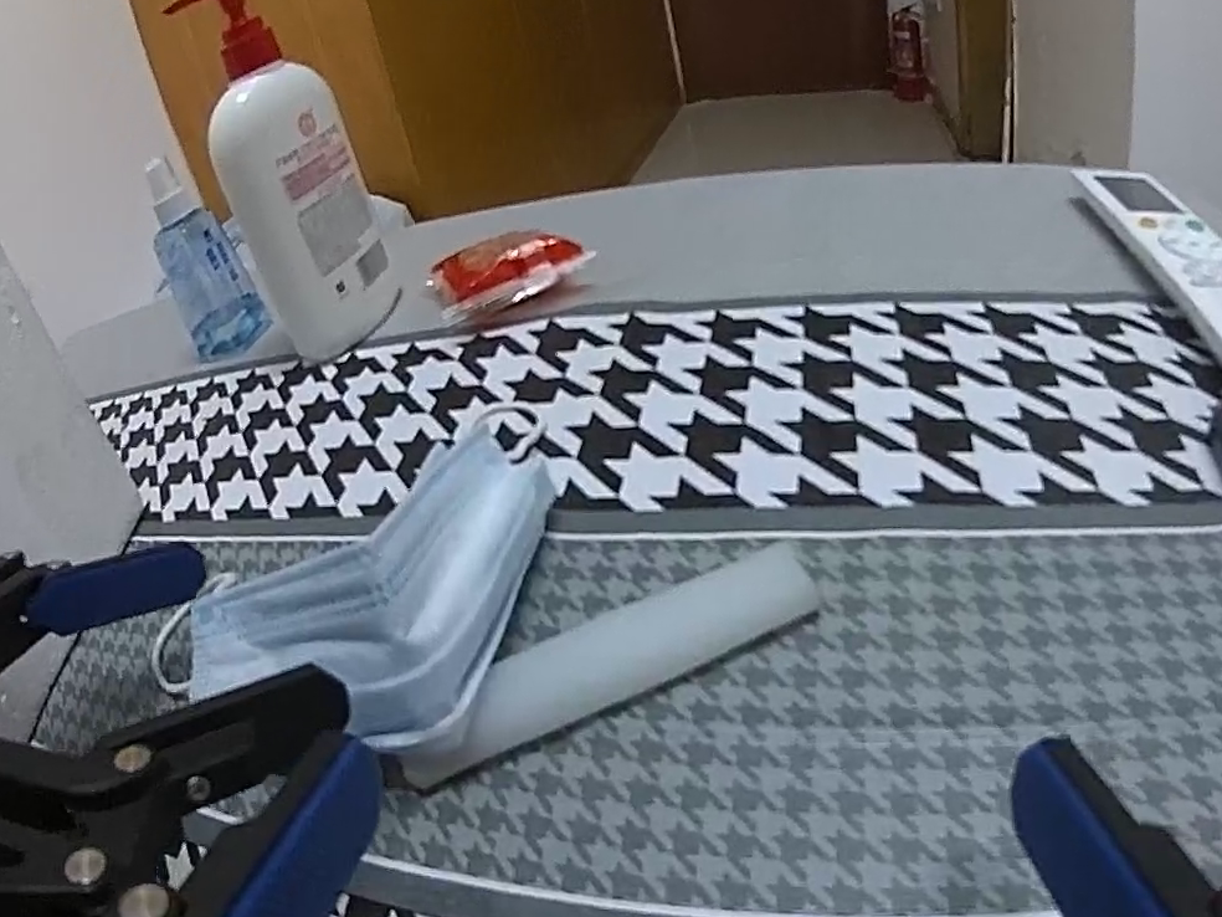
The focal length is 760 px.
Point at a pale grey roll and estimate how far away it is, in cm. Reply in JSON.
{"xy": [656, 646], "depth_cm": 17.6}
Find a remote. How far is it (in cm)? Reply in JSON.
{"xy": [1203, 272], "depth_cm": 24.2}
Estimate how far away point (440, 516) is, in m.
0.173
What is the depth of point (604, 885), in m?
0.144
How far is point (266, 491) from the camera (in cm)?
26.9
